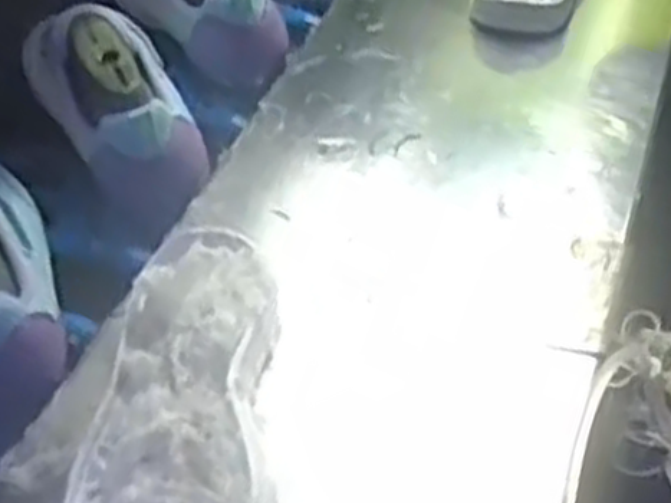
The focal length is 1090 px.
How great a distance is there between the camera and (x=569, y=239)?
0.562 m

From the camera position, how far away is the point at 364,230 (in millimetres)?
593

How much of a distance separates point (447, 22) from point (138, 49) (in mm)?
212

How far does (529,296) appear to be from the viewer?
543 millimetres

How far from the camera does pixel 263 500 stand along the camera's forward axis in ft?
1.463

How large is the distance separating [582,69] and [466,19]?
9.5cm

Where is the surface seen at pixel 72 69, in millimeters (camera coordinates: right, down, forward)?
(-148, -104, 661)

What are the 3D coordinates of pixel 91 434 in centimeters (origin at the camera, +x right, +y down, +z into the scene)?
(-10.2, 7.8, 48.3)

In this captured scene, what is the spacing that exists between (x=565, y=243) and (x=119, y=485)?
9.90 inches

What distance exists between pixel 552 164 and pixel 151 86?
0.240 meters

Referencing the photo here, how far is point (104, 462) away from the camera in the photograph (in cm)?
47.5

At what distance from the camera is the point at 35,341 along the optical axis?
0.549 metres

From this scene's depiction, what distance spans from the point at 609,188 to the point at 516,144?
0.068 meters

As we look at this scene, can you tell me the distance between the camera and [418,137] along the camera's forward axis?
65.4cm

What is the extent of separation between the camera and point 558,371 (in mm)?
514

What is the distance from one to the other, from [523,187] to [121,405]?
24.3cm

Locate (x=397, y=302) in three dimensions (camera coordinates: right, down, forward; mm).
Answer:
(32, 26, 560)

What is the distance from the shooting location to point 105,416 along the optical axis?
19.22 inches
